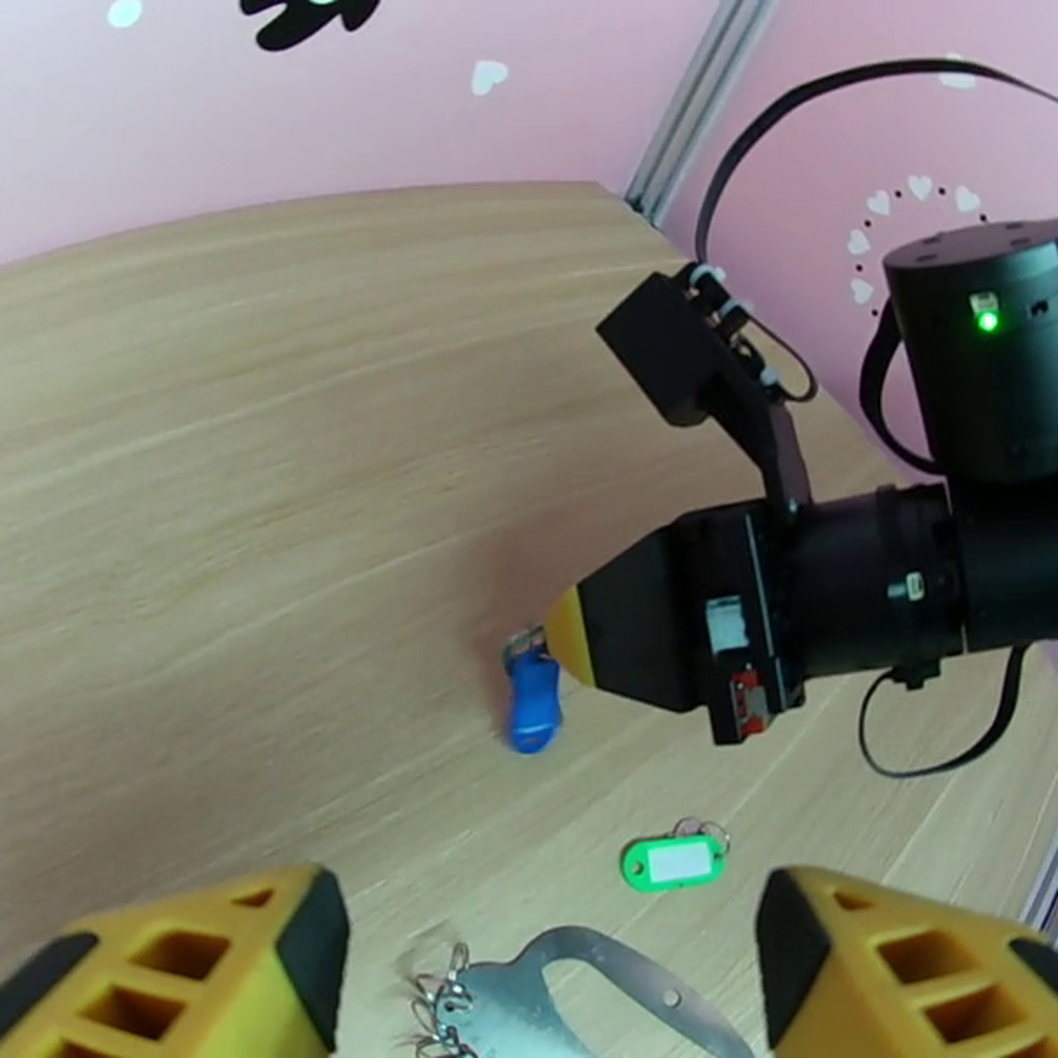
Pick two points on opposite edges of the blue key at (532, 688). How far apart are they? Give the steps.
Actual span: about 5.1 cm
Edges: (531, 630), (534, 754)
Span in the image = sqrt((534 - 531)^2 + (754 - 630)^2) = 124 px
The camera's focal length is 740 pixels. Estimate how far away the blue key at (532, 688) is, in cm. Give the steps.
Distance from the camera = focal length * actual span / span in the image = 740 * 5.1 / 124 = 30.4 cm
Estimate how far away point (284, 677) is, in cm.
27.7
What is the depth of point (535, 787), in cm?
28.8
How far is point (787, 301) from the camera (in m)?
0.669
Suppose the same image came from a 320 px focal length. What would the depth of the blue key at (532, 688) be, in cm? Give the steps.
Distance from the camera = focal length * actual span / span in the image = 320 * 5.1 / 124 = 13.2 cm
